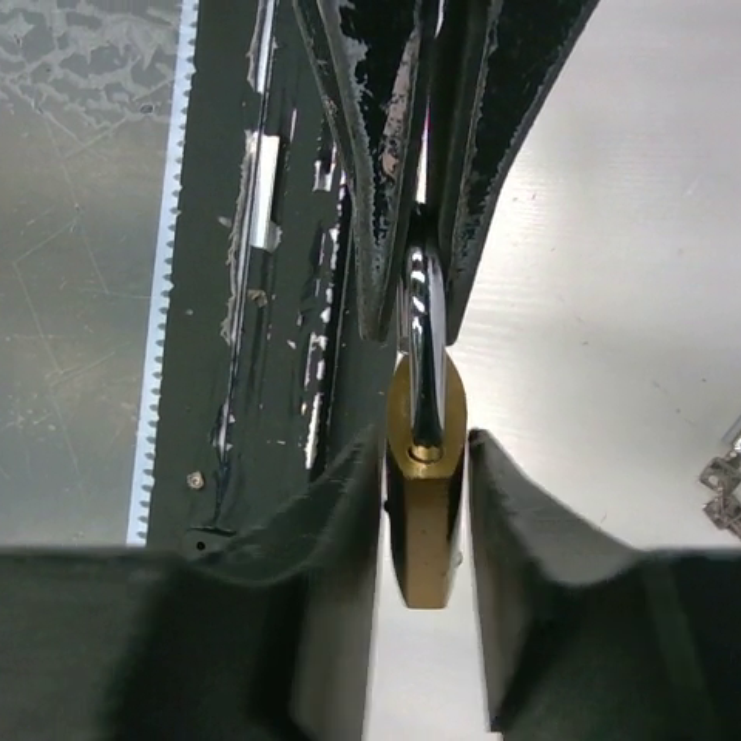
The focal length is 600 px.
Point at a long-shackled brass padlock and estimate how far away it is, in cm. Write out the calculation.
Location: (425, 400)
Opposite edges: (386, 426), (464, 430)
Apparent span = √((464 - 386)² + (430 - 426)²) = 78 px
True span ≈ 1.5 cm
Depth = focal length × true span / apparent span = 600 × 1.5 / 78 = 11.5 cm
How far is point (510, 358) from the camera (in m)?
0.346
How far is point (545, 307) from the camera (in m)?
0.341
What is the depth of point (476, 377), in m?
0.351
